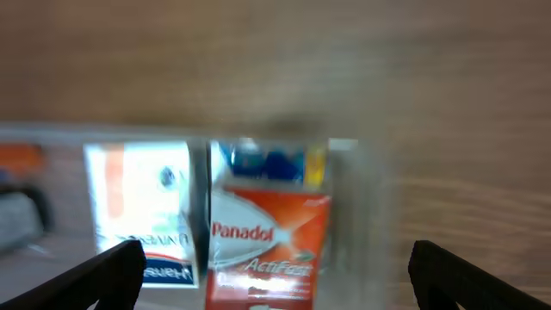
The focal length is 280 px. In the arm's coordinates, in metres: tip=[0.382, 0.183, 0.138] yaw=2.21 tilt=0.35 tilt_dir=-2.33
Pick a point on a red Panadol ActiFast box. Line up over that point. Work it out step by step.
Red Panadol ActiFast box: pixel (271, 227)
Where the gripper would land: (281, 201)
Error right in the picture ≈ -0.006 m
Error up in the picture ≈ -0.016 m
Picture right, in the arm's axes = (cos(yaw), sin(yaw)) = (cos(2.21), sin(2.21)) = (-0.597, 0.803)
Picture up, in the arm's axes = (-sin(yaw), cos(yaw)) = (-0.803, -0.597)
Move = error right * picture right + error up * picture up = -0.006 * (-0.597, 0.803) + (-0.016) * (-0.803, -0.597) = (0.016, 0.005) m
Goal = tip + move = (0.382, 0.183) + (0.016, 0.005) = (0.398, 0.188) m
Distance to move = sqrt(0.016^2 + 0.005^2) = 0.017 m
Lined up before moving (within 0.02 m)? 0.017 < 0.02, so yes
